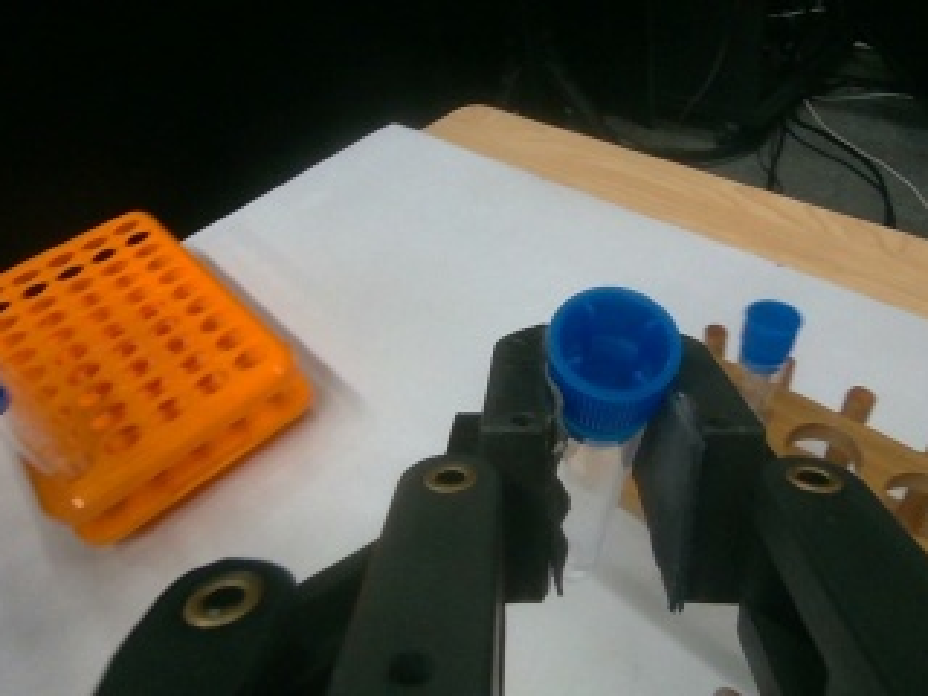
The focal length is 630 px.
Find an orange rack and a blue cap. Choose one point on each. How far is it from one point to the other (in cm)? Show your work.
Orange rack: at (155, 384), depth ≈ 32.4 cm
Blue cap: at (613, 334), depth ≈ 9.3 cm
Gap in the image plane ≈ 20.8 cm
Depth gap = 32.4 - 9.3 = 23.1 cm
Straight-line distance = sqrt(gap in the image plane^2 + depth gap^2) = sqrt(20.8^2 + 23.1^2) = 31.1 cm
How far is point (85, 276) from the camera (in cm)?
39.9
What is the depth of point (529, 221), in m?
0.459
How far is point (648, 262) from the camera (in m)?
0.409
